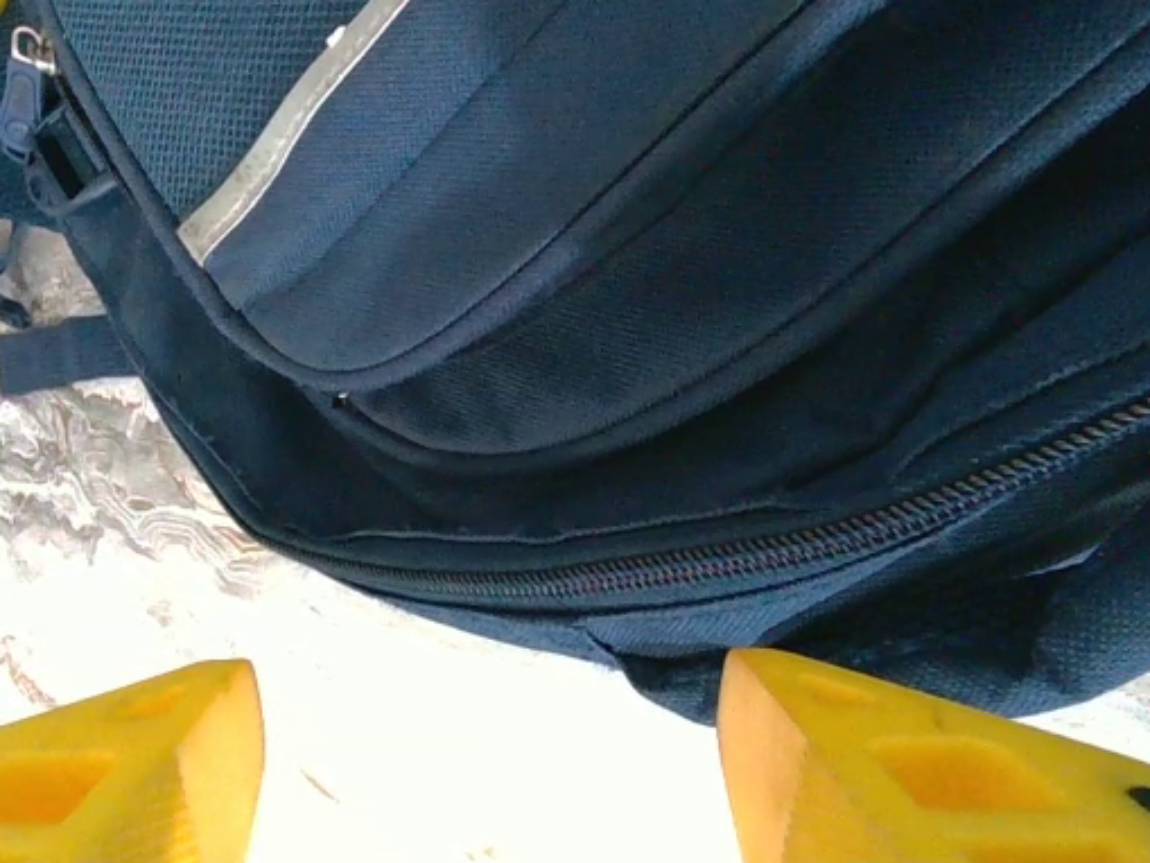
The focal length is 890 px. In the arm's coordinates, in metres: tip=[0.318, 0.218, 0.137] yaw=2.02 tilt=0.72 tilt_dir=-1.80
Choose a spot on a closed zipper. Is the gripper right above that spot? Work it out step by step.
Closed zipper: pixel (773, 545)
Spot straight below the gripper: (654, 602)
Gap right in the picture ≈ 0.017 m
Gap up in the picture ≈ 0.011 m
Picture right, in the arm's axes = (cos(yaw), sin(yaw)) = (cos(2.02), sin(2.02)) = (-0.434, 0.901)
Picture up, in the arm's axes = (-sin(yaw), cos(yaw)) = (-0.901, -0.434)
Move = gap right × picture right + gap up × picture up = 0.017 × (-0.434, 0.901) + 0.011 × (-0.901, -0.434) = (-0.017, 0.011) m
New position = tip + move = (0.318, 0.218) + (-0.017, 0.011) = (0.301, 0.229) m
Length of the move = √((-0.017)² + 0.011²) = 0.02025 m
Lined up (within 0.02 m)? 0.02025 ≥ 0.02, so no
